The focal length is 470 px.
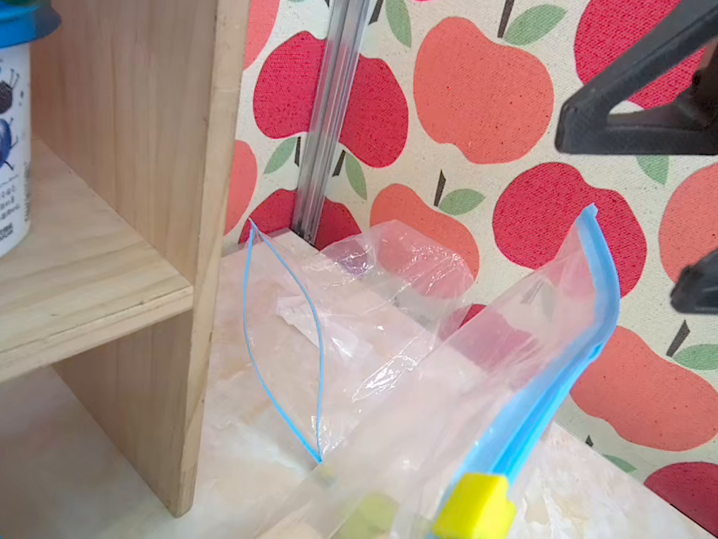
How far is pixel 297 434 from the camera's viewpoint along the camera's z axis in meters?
0.451

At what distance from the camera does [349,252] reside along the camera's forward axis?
666 millimetres

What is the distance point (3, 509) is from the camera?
34.2 centimetres

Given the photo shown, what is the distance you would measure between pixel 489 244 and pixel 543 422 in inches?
21.98

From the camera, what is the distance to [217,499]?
0.385m

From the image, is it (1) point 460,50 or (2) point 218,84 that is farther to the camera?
(1) point 460,50

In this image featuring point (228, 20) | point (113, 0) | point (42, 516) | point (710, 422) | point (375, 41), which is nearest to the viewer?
point (228, 20)

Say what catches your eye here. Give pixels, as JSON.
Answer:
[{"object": "yellow slider", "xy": [474, 510]}]

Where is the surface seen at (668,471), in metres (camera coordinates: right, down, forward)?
(0.401, 0.244, 0.555)

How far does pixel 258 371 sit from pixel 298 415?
0.218 feet

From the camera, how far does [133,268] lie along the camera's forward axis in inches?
9.84

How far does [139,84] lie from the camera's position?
0.233 meters

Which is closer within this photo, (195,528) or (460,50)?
(195,528)

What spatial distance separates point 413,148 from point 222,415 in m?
0.405

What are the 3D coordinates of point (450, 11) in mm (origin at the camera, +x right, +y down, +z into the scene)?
(112, -281, 582)

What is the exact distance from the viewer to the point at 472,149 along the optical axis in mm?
606

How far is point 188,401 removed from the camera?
29.5 centimetres

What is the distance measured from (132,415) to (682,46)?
0.376 metres
